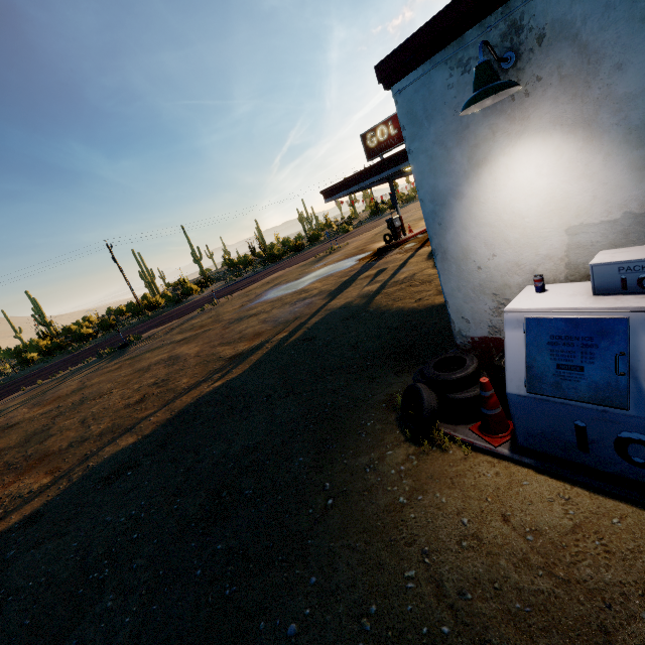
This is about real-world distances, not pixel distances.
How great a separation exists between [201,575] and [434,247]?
4.85 m

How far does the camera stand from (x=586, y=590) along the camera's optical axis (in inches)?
91.8

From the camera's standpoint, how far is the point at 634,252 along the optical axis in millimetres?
2605

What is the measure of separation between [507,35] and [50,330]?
63.8 meters

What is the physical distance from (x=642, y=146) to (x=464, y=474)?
10.9 feet

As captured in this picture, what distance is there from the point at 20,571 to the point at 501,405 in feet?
23.7

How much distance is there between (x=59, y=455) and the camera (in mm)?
8633

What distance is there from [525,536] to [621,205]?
292 centimetres

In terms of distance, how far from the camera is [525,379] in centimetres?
307

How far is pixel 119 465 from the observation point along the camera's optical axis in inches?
271

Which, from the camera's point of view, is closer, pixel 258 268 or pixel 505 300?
pixel 505 300

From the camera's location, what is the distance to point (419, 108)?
3.55 meters

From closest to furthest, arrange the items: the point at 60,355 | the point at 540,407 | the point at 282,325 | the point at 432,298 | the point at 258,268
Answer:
1. the point at 540,407
2. the point at 432,298
3. the point at 282,325
4. the point at 60,355
5. the point at 258,268

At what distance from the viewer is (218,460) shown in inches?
224

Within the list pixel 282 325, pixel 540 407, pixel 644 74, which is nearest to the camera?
pixel 644 74

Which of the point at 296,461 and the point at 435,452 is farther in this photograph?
the point at 296,461

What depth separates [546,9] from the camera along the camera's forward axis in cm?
253

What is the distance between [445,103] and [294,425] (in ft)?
16.6

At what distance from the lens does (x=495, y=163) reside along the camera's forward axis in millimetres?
3250

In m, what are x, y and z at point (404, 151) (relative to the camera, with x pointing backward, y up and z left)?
(-15.46, 8.19, -3.94)

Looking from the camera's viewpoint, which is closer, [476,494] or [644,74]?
[644,74]

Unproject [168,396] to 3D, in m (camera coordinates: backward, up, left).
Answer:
(-9.73, -2.23, 4.64)

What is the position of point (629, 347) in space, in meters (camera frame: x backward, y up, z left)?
(-2.47, -0.19, -2.35)
